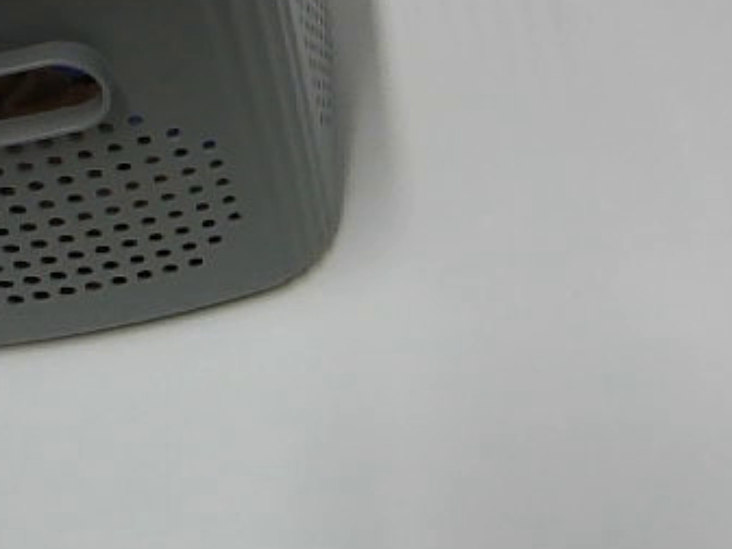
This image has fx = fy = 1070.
depth at the surface at (x=271, y=471) ... 408 millimeters
less depth (the surface at (x=554, y=205) vs the surface at (x=491, y=44)) ... the surface at (x=554, y=205)
line length the surface at (x=107, y=131) to the surface at (x=513, y=469) ... 187 millimeters
farther from lens, the surface at (x=308, y=386) or the surface at (x=107, y=131) ... the surface at (x=308, y=386)
